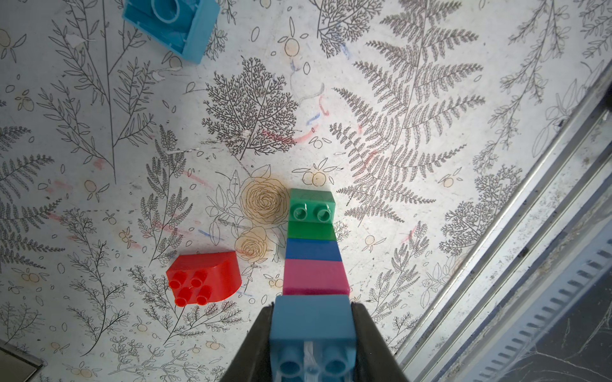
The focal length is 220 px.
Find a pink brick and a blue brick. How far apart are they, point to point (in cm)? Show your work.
Pink brick: at (311, 276), depth ≈ 10.5 cm
Blue brick: at (313, 336), depth ≈ 7.6 cm
Gap across the image ≈ 0.9 cm
Depth gap = 10.5 - 7.6 = 2.9 cm
Straight-line distance = sqrt(gap across the image^2 + depth gap^2) = sqrt(0.9^2 + 2.9^2) = 3.0 cm
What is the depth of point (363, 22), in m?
0.129
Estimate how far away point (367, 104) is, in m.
0.144
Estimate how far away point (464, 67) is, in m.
0.139
